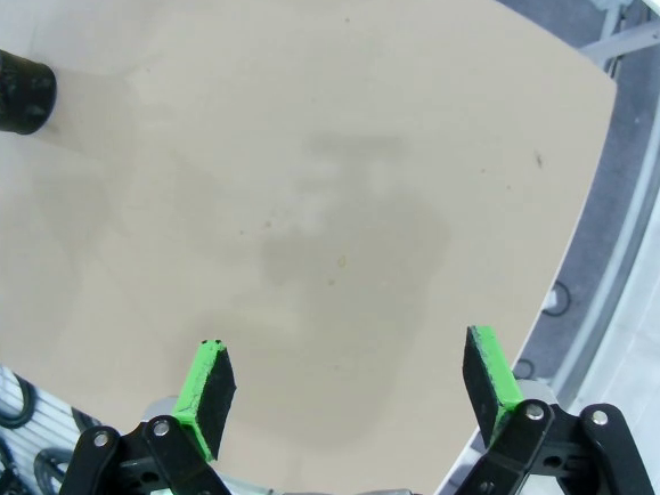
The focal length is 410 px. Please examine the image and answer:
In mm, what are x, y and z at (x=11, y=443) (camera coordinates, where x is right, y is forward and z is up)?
(-620, 561, -377)

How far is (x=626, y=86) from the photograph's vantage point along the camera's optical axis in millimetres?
1181

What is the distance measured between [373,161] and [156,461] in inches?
13.22

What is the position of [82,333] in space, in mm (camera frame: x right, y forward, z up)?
(-272, 392, -94)

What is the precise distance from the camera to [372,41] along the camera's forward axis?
0.360 meters

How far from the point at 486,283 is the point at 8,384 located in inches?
30.22

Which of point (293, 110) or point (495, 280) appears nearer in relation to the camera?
point (293, 110)

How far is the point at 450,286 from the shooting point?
40.6 centimetres

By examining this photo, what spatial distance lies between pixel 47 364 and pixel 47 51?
13.97 inches

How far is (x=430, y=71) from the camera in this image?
368 mm

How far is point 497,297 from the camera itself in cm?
41.1

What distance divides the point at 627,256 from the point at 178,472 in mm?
1611

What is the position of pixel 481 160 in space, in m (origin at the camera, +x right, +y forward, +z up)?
(0.150, 0.385, 0.087)

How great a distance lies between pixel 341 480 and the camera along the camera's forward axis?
0.443m

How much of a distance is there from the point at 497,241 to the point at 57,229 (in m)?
0.461

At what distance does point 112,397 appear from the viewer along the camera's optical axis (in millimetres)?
406

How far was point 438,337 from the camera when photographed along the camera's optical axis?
0.415 metres

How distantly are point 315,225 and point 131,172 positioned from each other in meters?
0.188

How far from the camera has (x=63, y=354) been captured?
39.4 cm

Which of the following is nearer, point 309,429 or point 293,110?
point 293,110

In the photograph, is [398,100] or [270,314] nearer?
[398,100]
